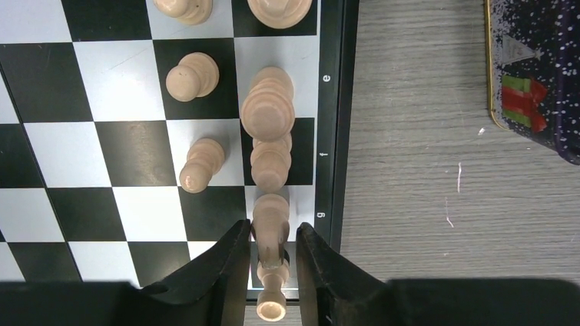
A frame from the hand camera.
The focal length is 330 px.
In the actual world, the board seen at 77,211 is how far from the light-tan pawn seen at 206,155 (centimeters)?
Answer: 8.0 cm.
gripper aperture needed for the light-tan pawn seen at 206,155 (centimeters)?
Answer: 1.2 cm.
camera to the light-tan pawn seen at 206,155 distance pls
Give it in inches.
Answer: 5.3 in.
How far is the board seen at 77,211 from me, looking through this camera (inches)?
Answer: 6.4 in.
